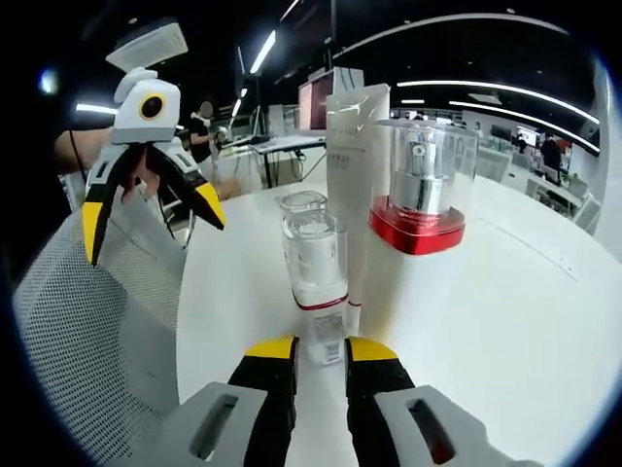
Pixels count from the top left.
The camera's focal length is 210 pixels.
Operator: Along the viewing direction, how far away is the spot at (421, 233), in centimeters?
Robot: 6.9 centimeters
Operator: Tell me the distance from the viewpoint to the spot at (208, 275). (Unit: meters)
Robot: 0.253 meters
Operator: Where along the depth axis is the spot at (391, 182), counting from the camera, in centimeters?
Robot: 8.3 centimeters
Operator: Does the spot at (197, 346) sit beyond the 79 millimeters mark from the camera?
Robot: yes
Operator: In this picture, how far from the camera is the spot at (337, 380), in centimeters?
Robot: 13.5 centimeters
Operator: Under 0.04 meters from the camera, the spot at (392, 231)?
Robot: no
